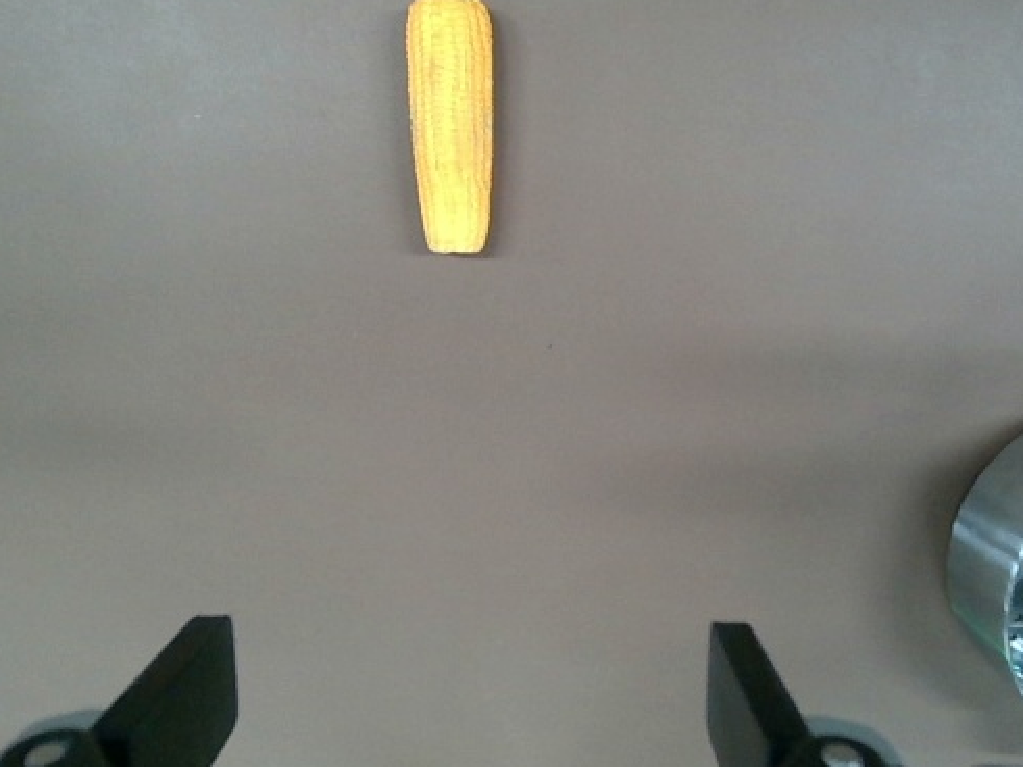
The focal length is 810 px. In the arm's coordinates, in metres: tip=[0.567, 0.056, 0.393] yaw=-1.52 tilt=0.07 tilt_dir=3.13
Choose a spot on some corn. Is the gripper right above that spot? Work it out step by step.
Corn: pixel (451, 84)
Going straight down, the gripper lands at: (513, 324)
Offset right in the image: about -0.034 m
Offset up in the image: about 0.153 m
Image right, in the arm's axes = (cos(yaw), sin(yaw)) = (cos(-1.52), sin(-1.52)) = (0.051, -0.999)
Image up, in the arm's axes = (-sin(yaw), cos(yaw)) = (0.999, 0.051)
Move = offset right * image right + offset up * image up = -0.034 * (0.051, -0.999) + 0.153 * (0.999, 0.051) = (0.151, 0.042) m
Target = tip + move = (0.567, 0.056) + (0.151, 0.042) = (0.718, 0.098) m
Length of the move = sqrt(0.151^2 + 0.042^2) = 0.157 m
Lined up (within 0.02 m)? 0.157 >= 0.02, so no
